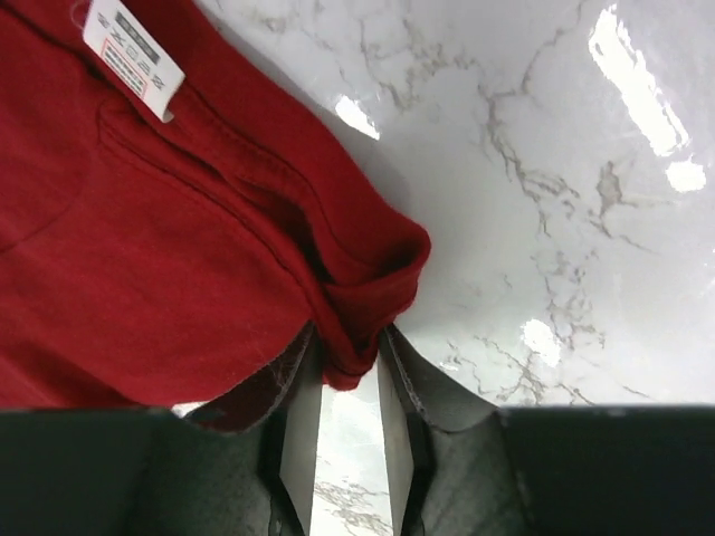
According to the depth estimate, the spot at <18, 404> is 23 cm from the camera.
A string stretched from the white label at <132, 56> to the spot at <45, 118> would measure 5 cm.
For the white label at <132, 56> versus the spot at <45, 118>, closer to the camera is the white label at <132, 56>.
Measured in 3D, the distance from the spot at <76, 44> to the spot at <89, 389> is 15 cm.
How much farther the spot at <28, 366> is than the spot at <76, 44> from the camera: 8 cm.
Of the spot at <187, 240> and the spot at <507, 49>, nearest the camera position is the spot at <507, 49>.
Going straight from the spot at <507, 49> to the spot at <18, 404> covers 28 cm.
